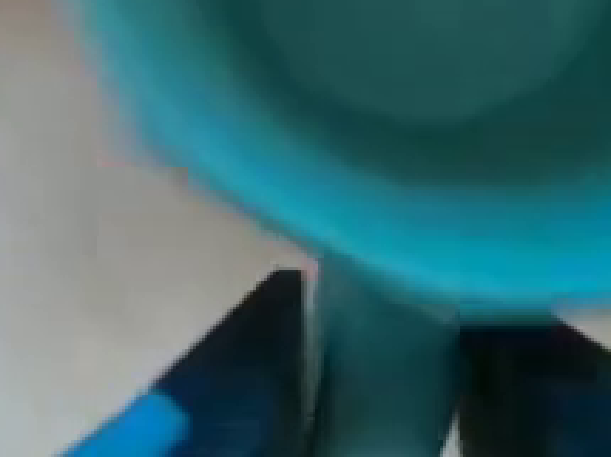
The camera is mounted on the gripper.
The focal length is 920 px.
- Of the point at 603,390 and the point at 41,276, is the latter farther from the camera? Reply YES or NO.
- YES.
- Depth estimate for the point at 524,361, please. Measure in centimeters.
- Roughly 8.2 cm.
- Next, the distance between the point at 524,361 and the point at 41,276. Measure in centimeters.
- Roughly 11.2 cm.
